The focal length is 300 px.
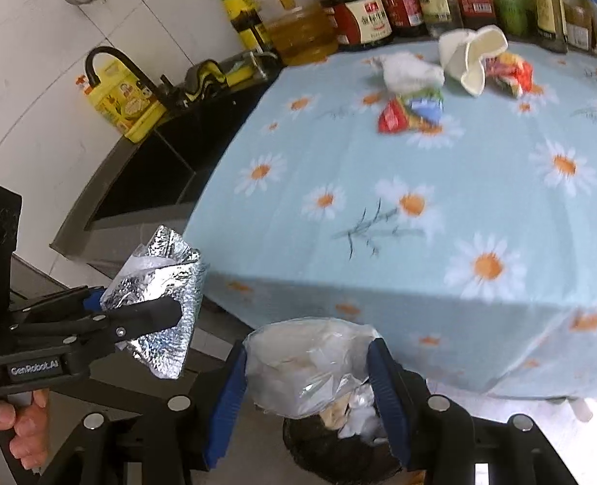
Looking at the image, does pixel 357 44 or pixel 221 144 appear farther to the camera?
pixel 221 144

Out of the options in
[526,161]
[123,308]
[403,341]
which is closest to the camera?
[123,308]

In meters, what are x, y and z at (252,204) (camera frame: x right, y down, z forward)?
(-0.046, -0.039, 0.298)

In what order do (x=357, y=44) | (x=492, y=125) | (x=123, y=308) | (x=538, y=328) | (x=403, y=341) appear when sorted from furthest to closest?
(x=357, y=44) > (x=403, y=341) > (x=492, y=125) > (x=538, y=328) > (x=123, y=308)

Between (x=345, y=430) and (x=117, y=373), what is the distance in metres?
0.663

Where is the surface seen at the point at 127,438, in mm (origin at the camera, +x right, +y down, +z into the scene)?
(-48, 52, 59)

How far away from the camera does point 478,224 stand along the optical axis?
18.4 centimetres

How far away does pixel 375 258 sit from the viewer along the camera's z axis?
0.676 ft

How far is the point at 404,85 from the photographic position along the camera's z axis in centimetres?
26.0

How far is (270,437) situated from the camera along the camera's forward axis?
3.106 feet

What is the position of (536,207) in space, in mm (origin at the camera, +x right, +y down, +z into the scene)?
(175, -32, 168)

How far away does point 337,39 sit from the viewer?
0.436 m

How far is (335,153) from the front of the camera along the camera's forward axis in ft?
0.947

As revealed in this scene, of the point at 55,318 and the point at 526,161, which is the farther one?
the point at 526,161

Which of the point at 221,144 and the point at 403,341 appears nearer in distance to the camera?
the point at 403,341

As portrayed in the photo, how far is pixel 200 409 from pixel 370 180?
22.3 centimetres

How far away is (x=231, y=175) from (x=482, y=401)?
3.224 feet

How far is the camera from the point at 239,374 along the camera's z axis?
101 millimetres

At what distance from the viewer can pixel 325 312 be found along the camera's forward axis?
0.913 ft

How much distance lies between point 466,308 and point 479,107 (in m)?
0.215

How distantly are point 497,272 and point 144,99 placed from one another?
83.8 centimetres

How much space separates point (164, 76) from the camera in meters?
0.618

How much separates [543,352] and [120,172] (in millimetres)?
843
